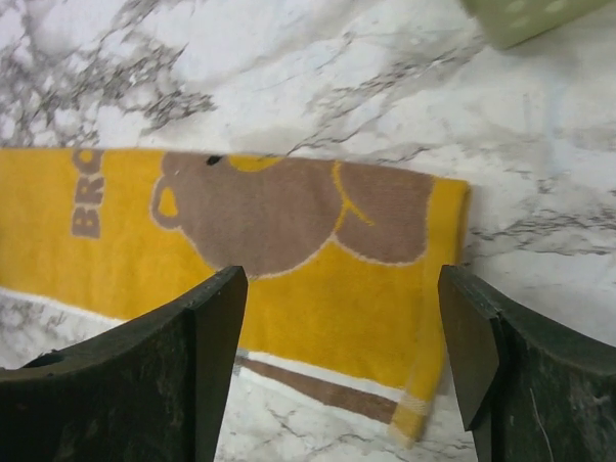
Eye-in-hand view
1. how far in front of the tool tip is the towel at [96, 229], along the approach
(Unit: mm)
127
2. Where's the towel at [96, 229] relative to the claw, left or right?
left
